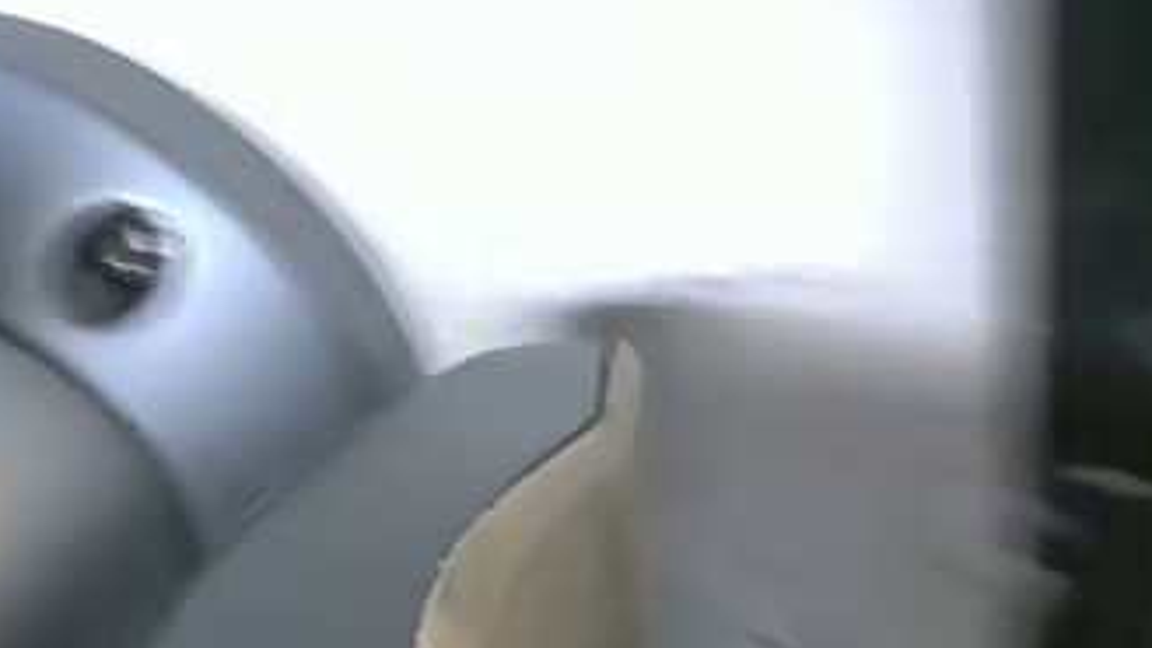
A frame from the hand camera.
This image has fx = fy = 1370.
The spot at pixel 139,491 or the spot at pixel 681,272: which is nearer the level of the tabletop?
the spot at pixel 681,272
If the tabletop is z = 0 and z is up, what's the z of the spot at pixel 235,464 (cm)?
~1.9 cm
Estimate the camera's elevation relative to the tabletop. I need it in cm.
~12.6 cm
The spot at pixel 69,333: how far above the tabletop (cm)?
~2.0 cm
